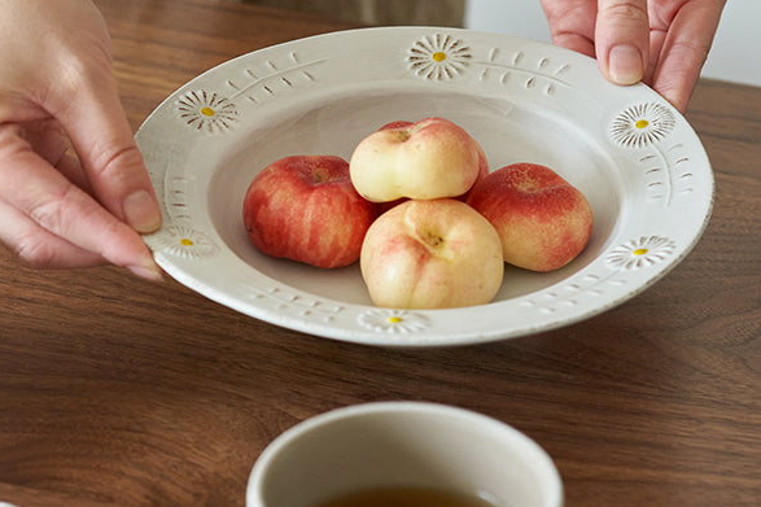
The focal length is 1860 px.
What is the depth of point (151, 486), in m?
0.638
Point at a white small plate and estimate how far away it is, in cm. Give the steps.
Pixel: (418, 84)
Edge pixels: (149, 166), (713, 182)
Span in the image = √((713 - 149)² + (182 - 166)²) = 564 px
Real span ≈ 23.2 cm
Depth = focal length · real span / span in the image = 1860 · 23.2 / 564 = 76.5 cm
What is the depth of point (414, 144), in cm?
71.7
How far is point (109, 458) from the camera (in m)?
0.652
